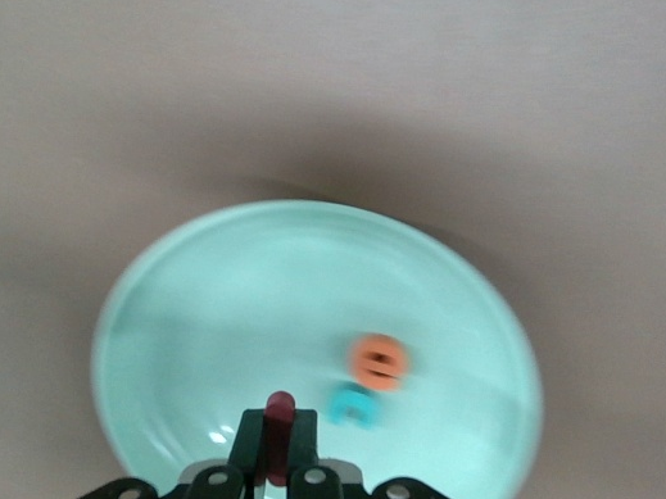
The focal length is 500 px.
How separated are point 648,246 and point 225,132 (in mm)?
181

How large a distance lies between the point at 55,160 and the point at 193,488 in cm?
17.0

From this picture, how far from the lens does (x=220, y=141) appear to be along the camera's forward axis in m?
0.209

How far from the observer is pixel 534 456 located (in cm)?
24.6

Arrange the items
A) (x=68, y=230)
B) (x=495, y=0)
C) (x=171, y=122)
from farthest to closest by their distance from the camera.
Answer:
(x=68, y=230) → (x=171, y=122) → (x=495, y=0)

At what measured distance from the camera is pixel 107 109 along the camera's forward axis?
0.208 m

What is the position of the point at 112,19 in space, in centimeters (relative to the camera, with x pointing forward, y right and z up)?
(19.6, -9.0, 9.3)

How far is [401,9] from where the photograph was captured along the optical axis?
0.187 metres

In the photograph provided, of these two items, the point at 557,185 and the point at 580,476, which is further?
the point at 580,476

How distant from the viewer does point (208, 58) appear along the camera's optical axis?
0.198 m

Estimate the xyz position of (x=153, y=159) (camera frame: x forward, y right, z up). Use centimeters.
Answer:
(21.4, -7.9, 3.9)

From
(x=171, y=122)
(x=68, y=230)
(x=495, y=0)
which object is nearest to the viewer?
(x=495, y=0)

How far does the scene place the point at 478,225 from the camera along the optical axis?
21.1 cm

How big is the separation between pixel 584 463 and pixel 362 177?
17.7 centimetres

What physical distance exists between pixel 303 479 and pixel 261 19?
164 millimetres

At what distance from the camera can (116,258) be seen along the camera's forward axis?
0.231 meters

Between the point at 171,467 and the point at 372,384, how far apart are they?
4.37 inches

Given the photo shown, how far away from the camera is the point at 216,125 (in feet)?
0.679

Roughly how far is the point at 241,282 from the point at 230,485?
11.7 cm

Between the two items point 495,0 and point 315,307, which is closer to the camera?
point 495,0

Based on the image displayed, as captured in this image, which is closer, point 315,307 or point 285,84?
point 285,84

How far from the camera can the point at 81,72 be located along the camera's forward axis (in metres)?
0.204

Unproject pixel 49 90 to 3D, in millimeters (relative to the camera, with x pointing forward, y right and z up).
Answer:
(208, -122, 69)
